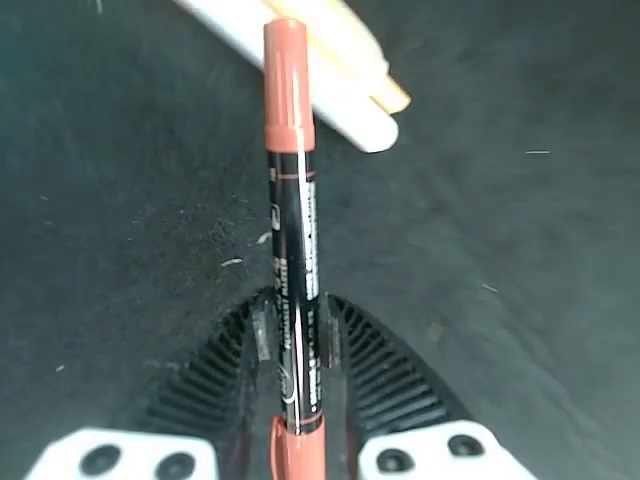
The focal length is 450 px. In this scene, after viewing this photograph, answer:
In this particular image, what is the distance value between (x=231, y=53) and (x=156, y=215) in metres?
0.06

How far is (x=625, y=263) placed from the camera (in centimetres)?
19.8

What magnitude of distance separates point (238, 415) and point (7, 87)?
12.2 centimetres

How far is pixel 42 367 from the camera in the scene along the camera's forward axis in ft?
0.52

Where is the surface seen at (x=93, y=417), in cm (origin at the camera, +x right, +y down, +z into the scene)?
(-8.8, 6.5, 16.6)

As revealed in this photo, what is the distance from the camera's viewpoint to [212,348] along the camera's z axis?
0.349 ft

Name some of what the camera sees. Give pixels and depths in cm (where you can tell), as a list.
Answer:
- white pen (330, 100): 15.2 cm
- red-capped black marker (292, 191)

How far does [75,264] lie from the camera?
0.499ft

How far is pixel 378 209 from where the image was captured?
0.17 meters

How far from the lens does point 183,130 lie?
149 millimetres

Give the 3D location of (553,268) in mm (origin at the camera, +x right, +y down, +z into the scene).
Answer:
(94, 12, 191)

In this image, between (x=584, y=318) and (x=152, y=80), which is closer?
(x=152, y=80)

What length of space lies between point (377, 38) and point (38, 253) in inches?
5.28

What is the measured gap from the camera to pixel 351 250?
0.17 metres

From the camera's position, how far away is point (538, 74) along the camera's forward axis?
168 millimetres

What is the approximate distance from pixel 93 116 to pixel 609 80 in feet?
0.61
